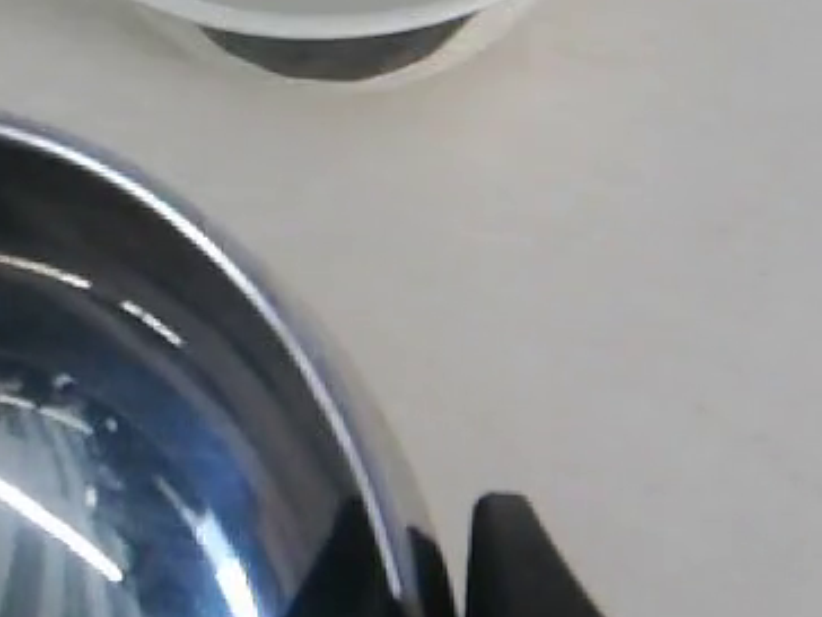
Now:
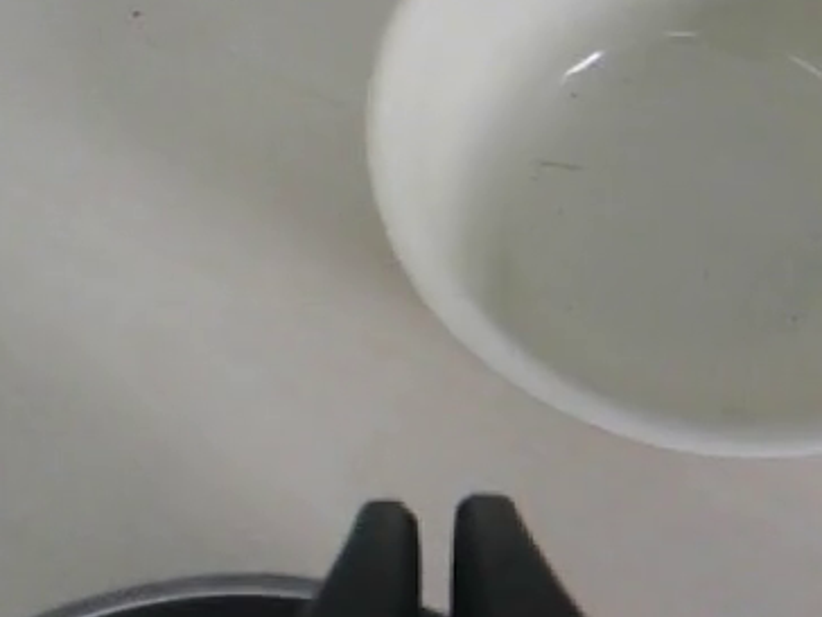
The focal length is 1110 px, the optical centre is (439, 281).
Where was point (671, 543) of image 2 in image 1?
[340, 222]
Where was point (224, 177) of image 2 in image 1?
out of view
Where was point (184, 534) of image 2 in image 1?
out of view
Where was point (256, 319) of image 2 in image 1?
out of view
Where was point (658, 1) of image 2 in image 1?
out of view
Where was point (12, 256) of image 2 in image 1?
out of view
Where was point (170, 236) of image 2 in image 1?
out of view
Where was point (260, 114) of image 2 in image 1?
out of view
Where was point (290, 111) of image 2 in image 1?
out of view
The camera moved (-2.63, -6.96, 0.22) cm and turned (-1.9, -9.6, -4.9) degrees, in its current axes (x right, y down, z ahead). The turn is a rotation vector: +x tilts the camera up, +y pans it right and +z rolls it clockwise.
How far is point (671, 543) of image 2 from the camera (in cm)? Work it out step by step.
Match in image 1: (340, 222)
Lens distortion: small
Corrected for the turn = (340, 222) rotated by (1.9, 9.6, 4.9) degrees = (533, 185)
Shift in y = 185 − 543 = -358 px
Pixels from centre = 185 − 281 = -96 px
Depth = (focal length × move down − pixels from centre × move ahead) / shift = (1110 × (-6.96) − (-96) × 0.22) / (-358) = (-7725.6 − (-21.12)) / (-358) = -7704.48 / (-358) = 21.5 cm
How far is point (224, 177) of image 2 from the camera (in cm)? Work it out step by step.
Match in image 1: out of view, so can't triangulate
Depth ≈ 26.2 cm
